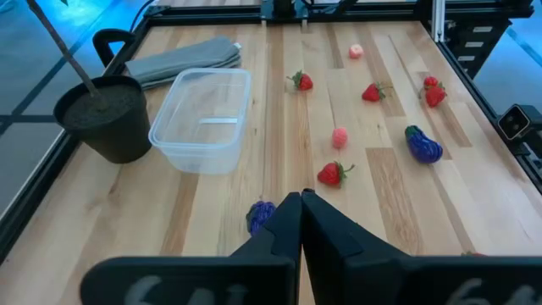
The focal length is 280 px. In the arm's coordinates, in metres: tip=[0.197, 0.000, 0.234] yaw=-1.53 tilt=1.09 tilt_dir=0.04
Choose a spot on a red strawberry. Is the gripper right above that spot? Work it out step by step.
Red strawberry: pixel (332, 174)
Spot straight below the gripper: below the picture
Offset right in the picture ≈ 0.069 m
Offset up in the picture ≈ 0.182 m
Picture right, in the arm's axes = (cos(yaw), sin(yaw)) = (cos(-1.53), sin(-1.53)) = (0.041, -0.999)
Picture up, in the arm's axes = (-sin(yaw), cos(yaw)) = (0.999, 0.041)
Move = offset right * picture right + offset up * picture up = 0.069 * (0.041, -0.999) + 0.182 * (0.999, 0.041) = (0.185, -0.061) m
Goal = tip + move = (0.197, 0.000) + (0.185, -0.061) = (0.382, -0.061) m
Distance to move = sqrt(0.185^2 + (-0.061)^2) = 0.195 m
Lined up (within 0.02 m)? 0.195 >= 0.02, so no
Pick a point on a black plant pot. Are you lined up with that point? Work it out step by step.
Black plant pot: pixel (117, 138)
Spot straight below the gripper: below the picture
Offset right in the picture ≈ -0.235 m
Offset up in the picture ≈ 0.219 m
Picture right, in the arm's axes = (cos(yaw), sin(yaw)) = (cos(-1.53), sin(-1.53)) = (0.041, -0.999)
Picture up, in the arm's axes = (-sin(yaw), cos(yaw)) = (0.999, 0.041)
Move = offset right * picture right + offset up * picture up = -0.235 * (0.041, -0.999) + 0.219 * (0.999, 0.041) = (0.209, 0.244) m
Goal = tip + move = (0.197, 0.000) + (0.209, 0.244) = (0.406, 0.244) m
Distance to move = sqrt(0.209^2 + 0.244^2) = 0.321 m
Lined up (within 0.02 m)? 0.321 >= 0.02, so no
